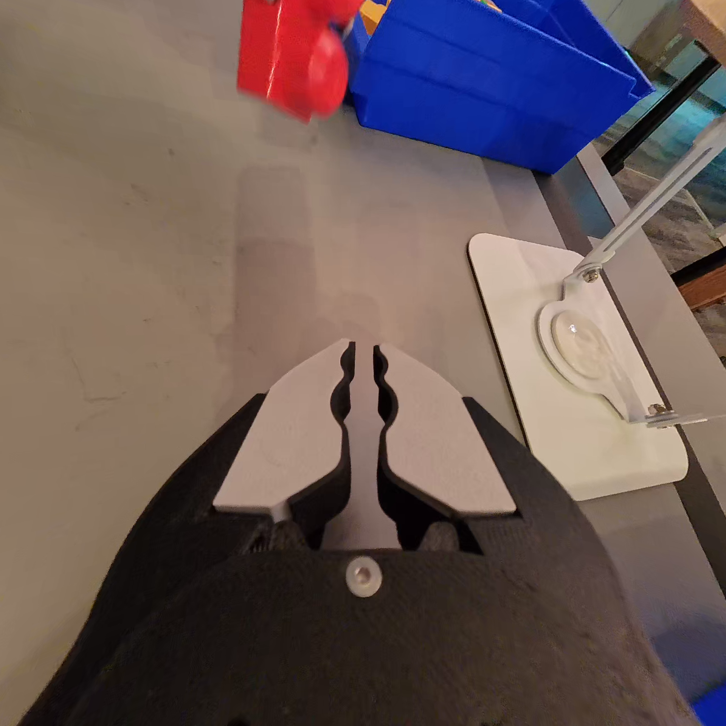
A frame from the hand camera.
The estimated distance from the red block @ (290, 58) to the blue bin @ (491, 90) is 9.4 inches.
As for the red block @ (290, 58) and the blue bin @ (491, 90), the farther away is the blue bin.
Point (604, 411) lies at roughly 9.5 inches from the camera.
